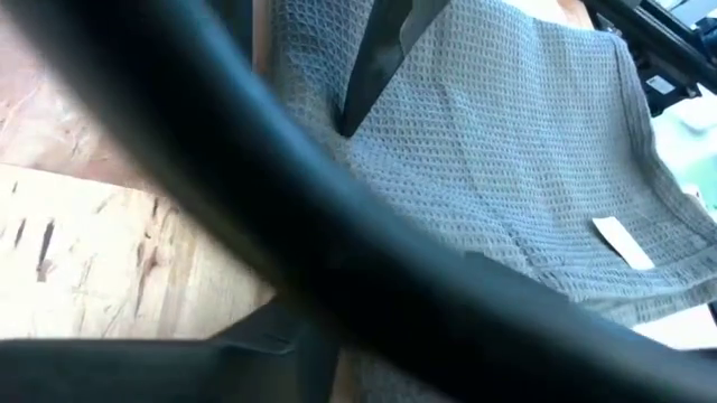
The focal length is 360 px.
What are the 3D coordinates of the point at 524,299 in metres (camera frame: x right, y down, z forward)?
(0.033, 0.019, 0.073)

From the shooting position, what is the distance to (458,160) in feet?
0.483

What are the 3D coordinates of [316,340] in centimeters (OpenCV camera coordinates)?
(-0.9, 2.6, 7.1)

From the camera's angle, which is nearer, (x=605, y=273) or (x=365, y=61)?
(x=365, y=61)

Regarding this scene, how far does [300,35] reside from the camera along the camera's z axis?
0.123 metres

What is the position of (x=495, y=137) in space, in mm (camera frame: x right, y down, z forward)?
(61, -31, 165)

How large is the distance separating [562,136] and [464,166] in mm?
84

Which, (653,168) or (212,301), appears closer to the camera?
(212,301)

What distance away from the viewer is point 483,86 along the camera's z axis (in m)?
0.171

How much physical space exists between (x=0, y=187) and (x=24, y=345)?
0.068 m

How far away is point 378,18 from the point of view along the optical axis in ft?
0.346

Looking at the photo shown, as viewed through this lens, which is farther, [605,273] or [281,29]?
[605,273]

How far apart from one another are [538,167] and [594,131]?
0.219ft

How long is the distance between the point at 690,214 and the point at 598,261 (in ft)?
0.328

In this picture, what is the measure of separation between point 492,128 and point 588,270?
2.93 inches

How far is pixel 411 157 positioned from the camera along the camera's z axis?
13.8 cm

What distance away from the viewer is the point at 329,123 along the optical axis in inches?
4.80

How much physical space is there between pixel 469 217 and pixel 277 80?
0.083 meters

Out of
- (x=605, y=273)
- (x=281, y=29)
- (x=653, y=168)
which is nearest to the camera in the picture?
(x=281, y=29)

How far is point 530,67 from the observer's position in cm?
19.0

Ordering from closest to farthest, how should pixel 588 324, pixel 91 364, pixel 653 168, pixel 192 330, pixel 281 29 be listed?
1. pixel 91 364
2. pixel 588 324
3. pixel 192 330
4. pixel 281 29
5. pixel 653 168

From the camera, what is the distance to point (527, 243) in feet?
0.476

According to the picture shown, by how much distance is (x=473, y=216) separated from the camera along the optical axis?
0.135 m
